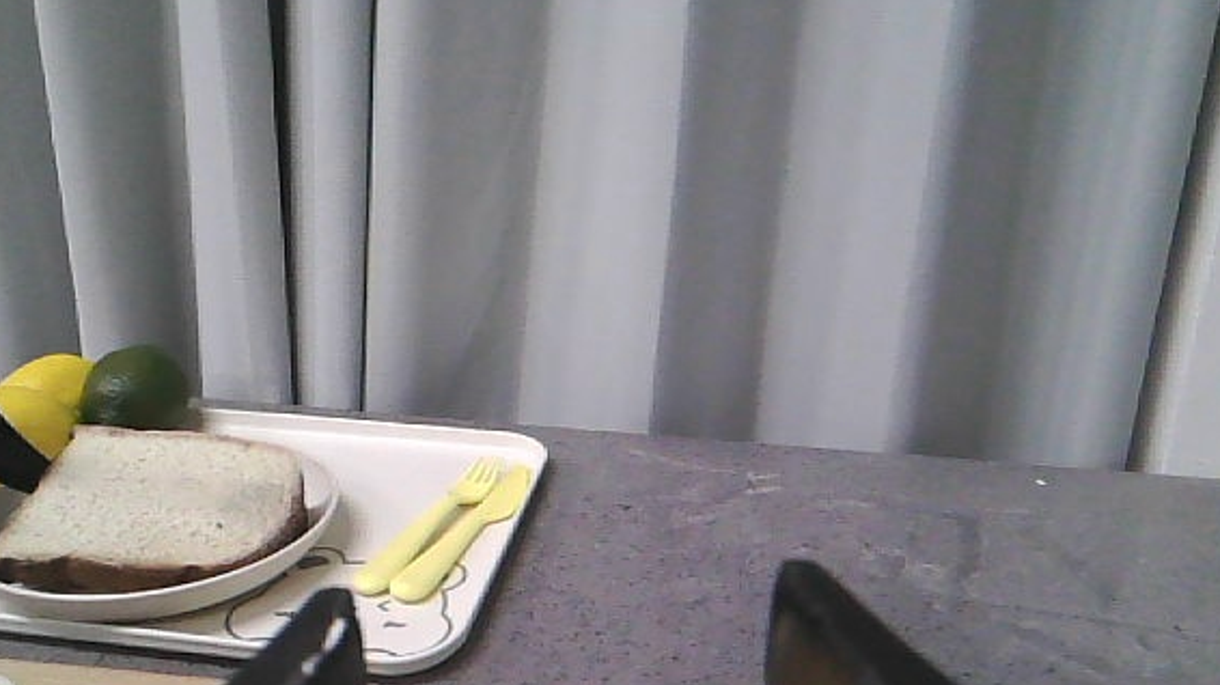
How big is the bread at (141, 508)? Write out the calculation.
Physical span ≈ 14.4 cm
Endpoints: (18, 508), (305, 508)
Span in the image = 305 - 18 = 287 px
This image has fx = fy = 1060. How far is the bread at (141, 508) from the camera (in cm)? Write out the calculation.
Distance from the camera = focal length * physical span / span in the image = 1060 * 14.4 / 287 = 53.2 cm
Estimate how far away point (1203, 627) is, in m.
0.55
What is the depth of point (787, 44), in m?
0.71
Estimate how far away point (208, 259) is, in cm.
79.5
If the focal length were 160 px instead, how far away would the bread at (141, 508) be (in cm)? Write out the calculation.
Distance from the camera = focal length * physical span / span in the image = 160 * 14.4 / 287 = 8.0 cm
